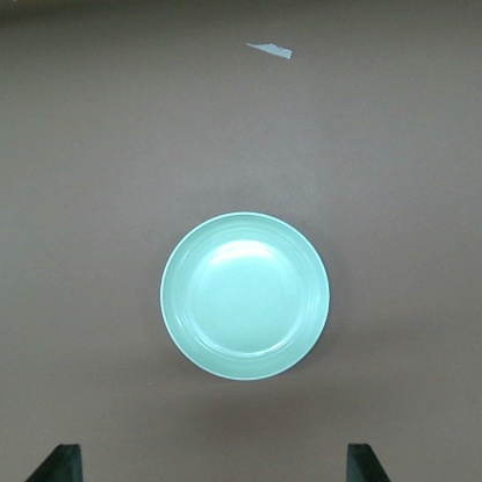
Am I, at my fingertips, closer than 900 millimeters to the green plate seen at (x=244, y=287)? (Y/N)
Y

